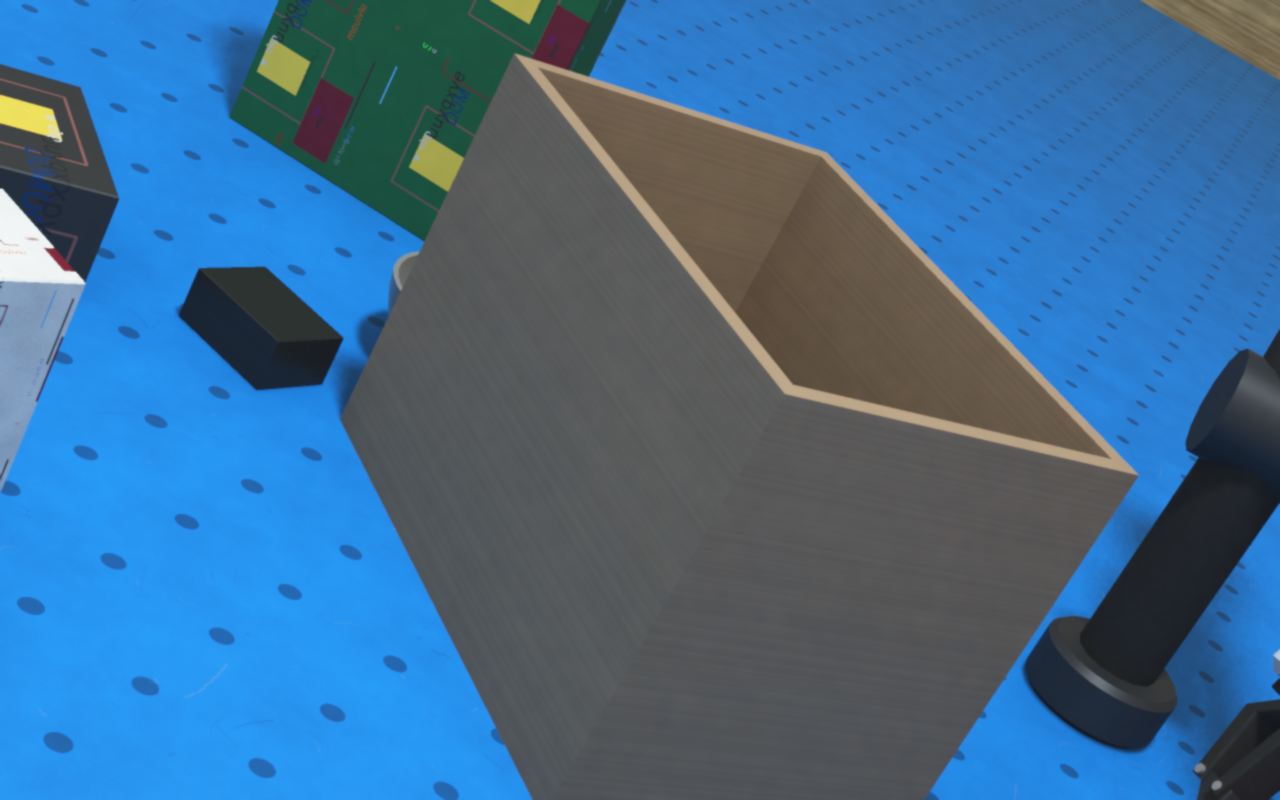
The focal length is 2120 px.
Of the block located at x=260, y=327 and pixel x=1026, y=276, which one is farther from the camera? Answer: pixel x=1026, y=276
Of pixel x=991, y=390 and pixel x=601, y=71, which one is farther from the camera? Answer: pixel x=601, y=71
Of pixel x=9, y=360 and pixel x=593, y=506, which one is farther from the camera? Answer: pixel x=593, y=506
